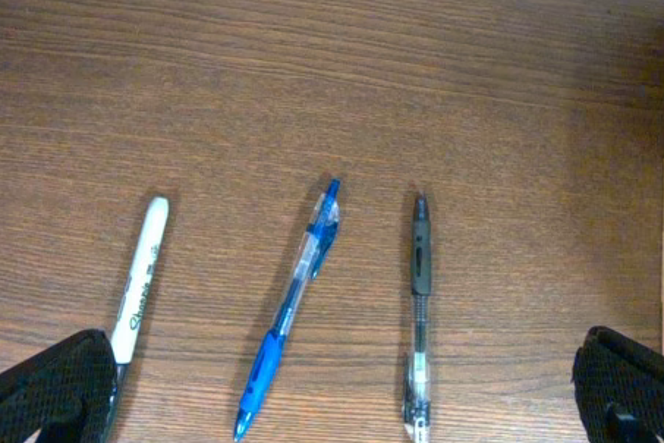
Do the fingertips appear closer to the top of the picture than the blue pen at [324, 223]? No.
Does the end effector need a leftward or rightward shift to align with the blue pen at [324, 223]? Left.
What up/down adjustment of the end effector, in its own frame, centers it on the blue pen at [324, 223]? 2.4 in down.
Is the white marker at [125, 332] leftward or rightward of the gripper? Left.
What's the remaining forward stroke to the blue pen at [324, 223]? About 6.1 in.
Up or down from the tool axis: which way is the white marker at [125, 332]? Down.
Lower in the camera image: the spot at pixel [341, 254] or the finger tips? The finger tips.
